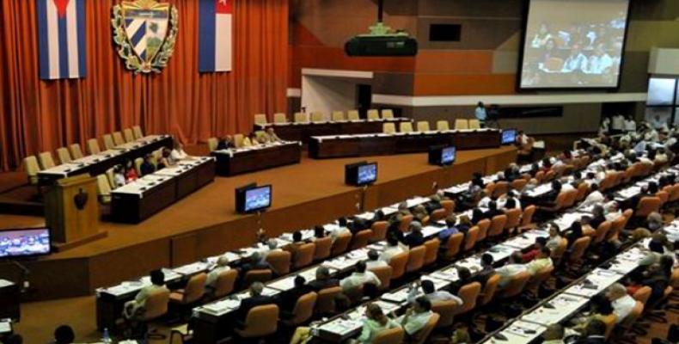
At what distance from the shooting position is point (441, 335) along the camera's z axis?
30.4 ft

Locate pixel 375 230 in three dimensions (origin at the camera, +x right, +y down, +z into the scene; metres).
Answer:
(0.59, 0.96, 12.55)

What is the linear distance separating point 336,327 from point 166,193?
252 inches

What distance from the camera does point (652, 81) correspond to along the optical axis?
2912 centimetres

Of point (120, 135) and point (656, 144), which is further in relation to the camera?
point (656, 144)

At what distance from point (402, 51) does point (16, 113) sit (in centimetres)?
887

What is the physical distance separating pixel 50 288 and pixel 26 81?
6.87m

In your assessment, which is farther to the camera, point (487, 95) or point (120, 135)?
point (487, 95)

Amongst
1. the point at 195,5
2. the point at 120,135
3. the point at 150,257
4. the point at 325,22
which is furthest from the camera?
the point at 325,22

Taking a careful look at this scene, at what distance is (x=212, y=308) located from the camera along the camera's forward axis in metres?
8.75

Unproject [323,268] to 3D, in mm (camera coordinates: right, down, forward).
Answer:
(-202, 1230, 9602)

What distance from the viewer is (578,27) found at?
2633 cm

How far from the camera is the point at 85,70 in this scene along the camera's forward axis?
1725 centimetres

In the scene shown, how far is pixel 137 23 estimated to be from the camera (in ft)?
61.3

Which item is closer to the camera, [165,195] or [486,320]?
[486,320]

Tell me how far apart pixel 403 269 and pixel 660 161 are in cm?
1124

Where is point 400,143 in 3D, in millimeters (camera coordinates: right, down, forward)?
(1625, -772, 20250)

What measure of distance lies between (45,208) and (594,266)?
334 inches

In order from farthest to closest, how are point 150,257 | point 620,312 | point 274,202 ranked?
1. point 274,202
2. point 150,257
3. point 620,312

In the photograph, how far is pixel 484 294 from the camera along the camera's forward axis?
9648mm

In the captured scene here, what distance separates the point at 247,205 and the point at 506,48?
48.2ft

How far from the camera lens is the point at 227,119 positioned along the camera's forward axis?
22.0 m

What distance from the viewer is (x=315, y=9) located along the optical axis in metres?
24.8
